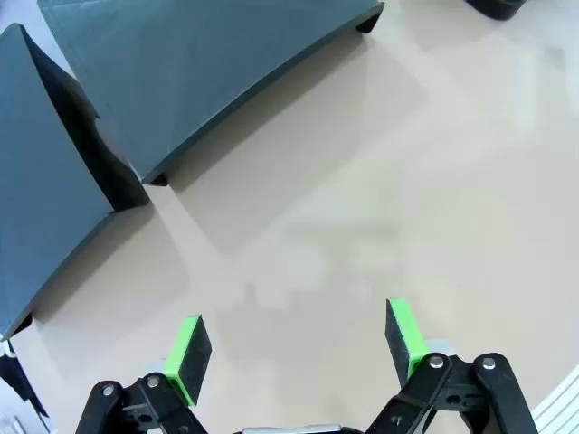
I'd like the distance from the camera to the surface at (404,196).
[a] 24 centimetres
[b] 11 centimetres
a
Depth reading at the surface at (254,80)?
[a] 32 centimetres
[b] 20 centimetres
b
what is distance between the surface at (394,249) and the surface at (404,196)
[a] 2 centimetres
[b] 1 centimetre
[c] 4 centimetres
c
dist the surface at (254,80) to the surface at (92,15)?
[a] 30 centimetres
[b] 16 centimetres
b
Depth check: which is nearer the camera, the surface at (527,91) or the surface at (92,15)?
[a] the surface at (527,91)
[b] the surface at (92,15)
b
